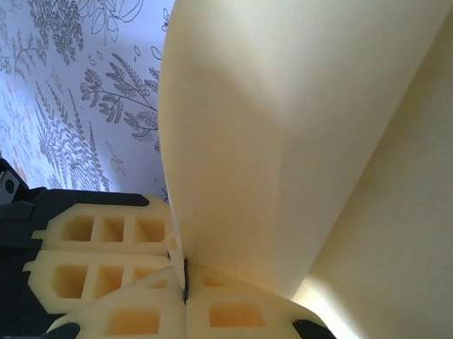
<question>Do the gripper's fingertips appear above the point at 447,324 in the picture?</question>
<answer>Yes.</answer>
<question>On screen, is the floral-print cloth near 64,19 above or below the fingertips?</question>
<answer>Above.</answer>
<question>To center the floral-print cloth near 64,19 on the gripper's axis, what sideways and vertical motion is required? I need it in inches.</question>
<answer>Left 2.4 inches / up 2.3 inches.</answer>
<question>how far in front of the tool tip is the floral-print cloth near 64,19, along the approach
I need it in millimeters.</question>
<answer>Around 120 millimeters.</answer>
